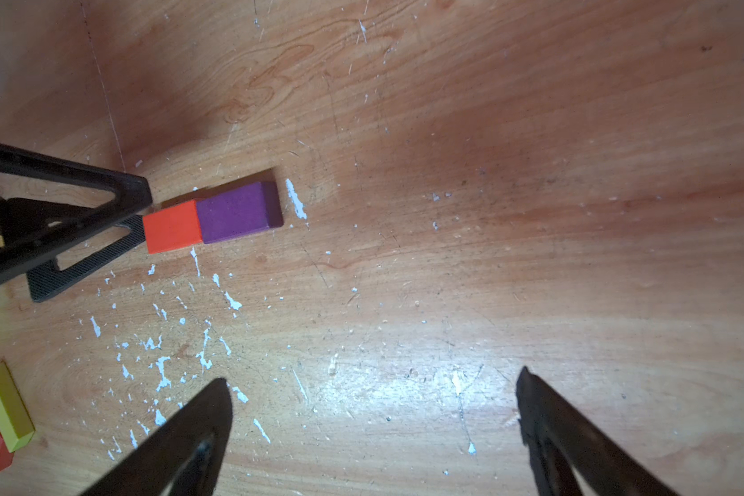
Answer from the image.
Where would the orange-red block near (171,227) land, top or bottom, once the image is given a quarter-turn clockwise? top
When laying out callouts, which side of the purple block near (242,212), right or left, is farther from the gripper? left
